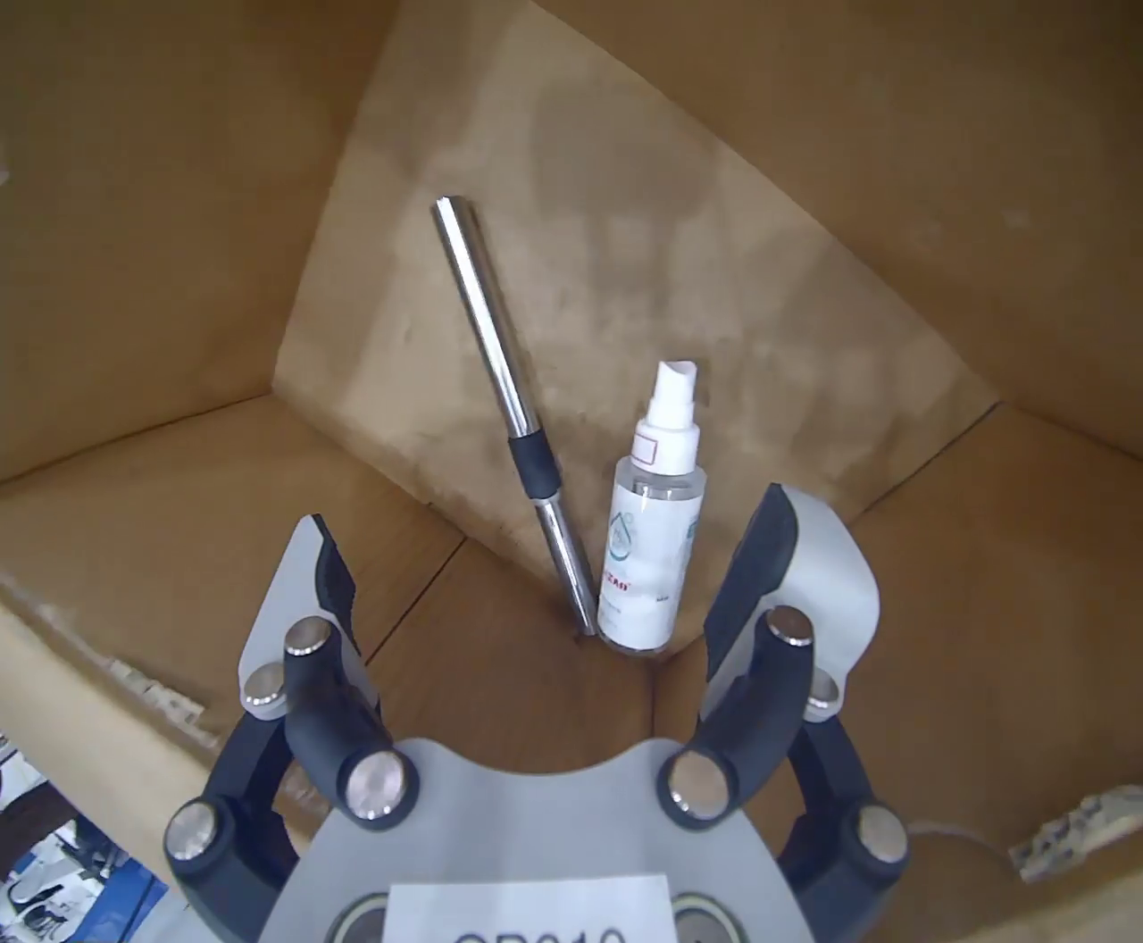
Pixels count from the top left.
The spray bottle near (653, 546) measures 3.9 cm across.
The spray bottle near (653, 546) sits 19.8 cm from the camera.
